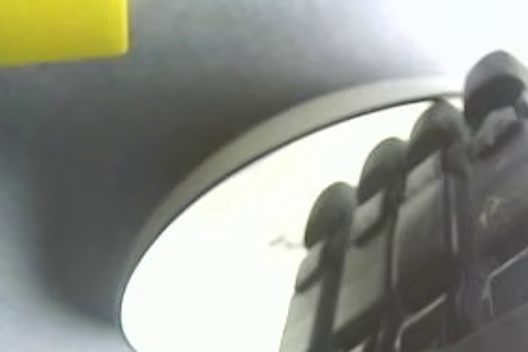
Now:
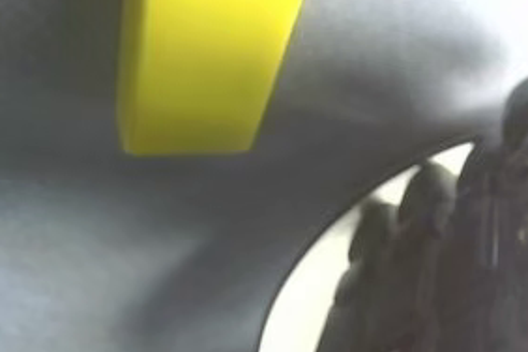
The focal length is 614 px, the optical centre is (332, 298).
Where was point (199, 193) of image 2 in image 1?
[107, 120]
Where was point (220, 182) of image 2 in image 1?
[126, 105]
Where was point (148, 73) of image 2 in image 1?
out of view
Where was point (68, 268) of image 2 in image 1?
out of view
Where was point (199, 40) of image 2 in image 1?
out of view
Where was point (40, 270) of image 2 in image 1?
out of view
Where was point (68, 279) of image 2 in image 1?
out of view
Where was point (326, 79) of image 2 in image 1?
out of view
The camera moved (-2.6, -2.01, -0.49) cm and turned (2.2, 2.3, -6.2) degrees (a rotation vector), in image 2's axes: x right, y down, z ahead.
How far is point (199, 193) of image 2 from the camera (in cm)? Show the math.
In image 1: (107, 120)
Lens distortion: small
With the camera's turn undone = (107, 120) rotated by (-2.2, -2.3, 6.2) degrees = (101, 118)
Disparity in x = 101 - 199 = -98 px
Pixels from centre = 101 - 332 = -231 px
Depth = (focal length × move right - pixels from centre × move ahead) / disparity = (614 × (-2.6) - (-231) × (-0.49)) / (-98) = (-1596.4 - 113.19) / (-98) = -1709.59 / (-98) = 17.4 cm
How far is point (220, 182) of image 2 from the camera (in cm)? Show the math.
In image 1: (126, 105)
Lens distortion: small
With the camera's turn undone = (126, 105) rotated by (-2.2, -2.3, 6.2) degrees = (122, 106)
Disparity in x = 122 - 220 = -98 px
Pixels from centre = 122 - 332 = -210 px
Depth = (focal length × move right - pixels from centre × move ahead) / disparity = (614 × (-2.6) - (-210) × (-0.49)) / (-98) = (-1596.4 - 102.9) / (-98) = -1699.3 / (-98) = 17.3 cm
